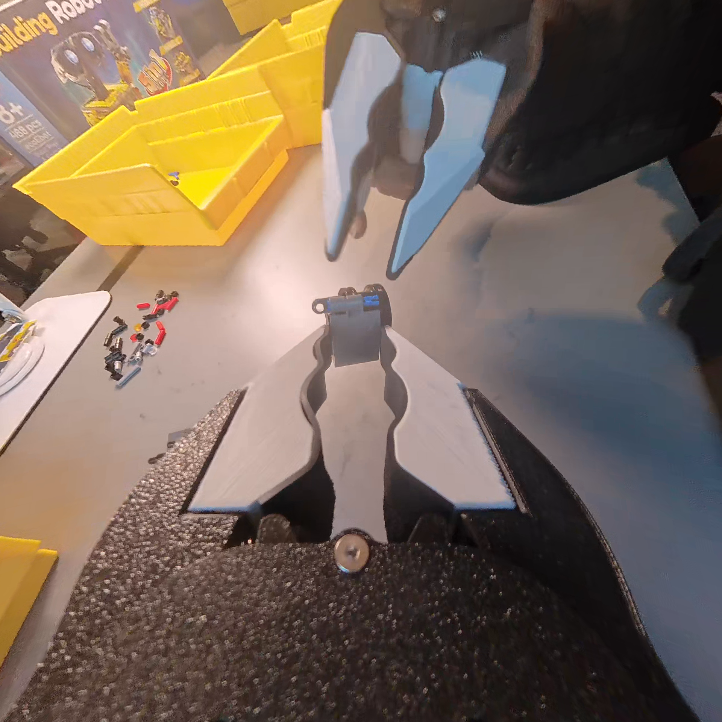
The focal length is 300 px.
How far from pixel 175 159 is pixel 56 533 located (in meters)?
0.562

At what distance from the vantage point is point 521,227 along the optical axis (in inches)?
9.79

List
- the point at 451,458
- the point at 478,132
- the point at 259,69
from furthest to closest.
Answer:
the point at 259,69, the point at 478,132, the point at 451,458

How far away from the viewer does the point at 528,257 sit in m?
0.231

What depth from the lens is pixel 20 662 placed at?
179mm

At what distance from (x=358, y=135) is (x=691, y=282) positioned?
213mm

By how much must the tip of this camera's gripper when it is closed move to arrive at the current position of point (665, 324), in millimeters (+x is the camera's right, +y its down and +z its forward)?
(178, -7, 25)

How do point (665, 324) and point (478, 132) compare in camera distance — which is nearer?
point (478, 132)

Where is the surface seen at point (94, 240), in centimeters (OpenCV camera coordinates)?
(-40.7, -18.4, 46.2)

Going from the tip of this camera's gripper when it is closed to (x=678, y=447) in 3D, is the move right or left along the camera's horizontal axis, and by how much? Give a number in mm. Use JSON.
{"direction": "right", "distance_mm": 153}

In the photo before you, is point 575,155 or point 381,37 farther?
point 575,155

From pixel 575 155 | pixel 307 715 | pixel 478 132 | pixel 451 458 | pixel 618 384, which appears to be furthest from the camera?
pixel 575 155

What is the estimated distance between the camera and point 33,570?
0.631 feet

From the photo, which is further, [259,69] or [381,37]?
[259,69]

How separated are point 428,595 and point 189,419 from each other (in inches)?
9.59

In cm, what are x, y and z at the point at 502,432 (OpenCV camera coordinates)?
(3.8, 1.9, 8.1)

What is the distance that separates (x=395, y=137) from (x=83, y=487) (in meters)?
0.331

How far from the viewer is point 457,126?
130 mm

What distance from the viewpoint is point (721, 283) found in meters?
0.153

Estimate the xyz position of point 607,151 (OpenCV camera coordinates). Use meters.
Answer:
(0.196, -0.166, 0.240)

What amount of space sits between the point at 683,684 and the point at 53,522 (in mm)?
365

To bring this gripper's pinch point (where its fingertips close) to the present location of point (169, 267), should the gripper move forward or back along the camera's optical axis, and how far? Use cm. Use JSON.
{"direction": "forward", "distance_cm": 22.6}

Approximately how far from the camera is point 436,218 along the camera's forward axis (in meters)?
0.131

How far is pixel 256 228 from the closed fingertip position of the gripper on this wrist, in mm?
290

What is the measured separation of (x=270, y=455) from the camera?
74 millimetres

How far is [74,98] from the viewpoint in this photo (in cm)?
43.7

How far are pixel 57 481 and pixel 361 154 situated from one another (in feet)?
1.081
